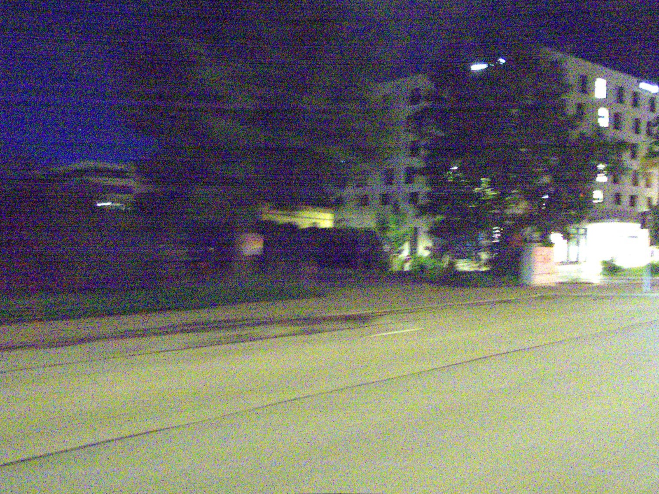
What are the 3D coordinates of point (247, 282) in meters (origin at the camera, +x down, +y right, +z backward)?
(0.87, -2.09, -10.38)

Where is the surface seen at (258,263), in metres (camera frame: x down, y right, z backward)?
(0.85, -3.86, -22.04)

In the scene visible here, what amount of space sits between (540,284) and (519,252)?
278 centimetres

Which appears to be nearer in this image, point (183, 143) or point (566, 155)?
point (183, 143)

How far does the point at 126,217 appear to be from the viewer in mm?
8936

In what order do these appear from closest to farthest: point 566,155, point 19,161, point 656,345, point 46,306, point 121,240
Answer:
point 656,345, point 46,306, point 121,240, point 566,155, point 19,161

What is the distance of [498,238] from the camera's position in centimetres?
1666

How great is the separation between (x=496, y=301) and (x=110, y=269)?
9.45 meters

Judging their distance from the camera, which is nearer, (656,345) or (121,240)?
(656,345)

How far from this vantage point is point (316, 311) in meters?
8.75

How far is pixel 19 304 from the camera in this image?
24.7 ft

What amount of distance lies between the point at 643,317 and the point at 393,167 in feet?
130

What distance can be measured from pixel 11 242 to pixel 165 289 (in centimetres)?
760

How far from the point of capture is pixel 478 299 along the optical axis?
11.4 m

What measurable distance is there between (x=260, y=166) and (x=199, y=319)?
5.12 m

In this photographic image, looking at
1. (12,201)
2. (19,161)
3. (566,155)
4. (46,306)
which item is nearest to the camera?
(46,306)

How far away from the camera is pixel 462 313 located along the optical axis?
9.05m

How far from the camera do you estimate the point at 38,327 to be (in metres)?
6.75

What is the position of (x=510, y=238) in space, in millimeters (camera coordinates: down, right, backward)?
(-331, 7261, -16128)

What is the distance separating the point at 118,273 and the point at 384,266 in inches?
675

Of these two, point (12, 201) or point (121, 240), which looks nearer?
point (121, 240)

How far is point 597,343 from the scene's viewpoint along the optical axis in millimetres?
6320

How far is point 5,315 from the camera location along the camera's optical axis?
23.9ft
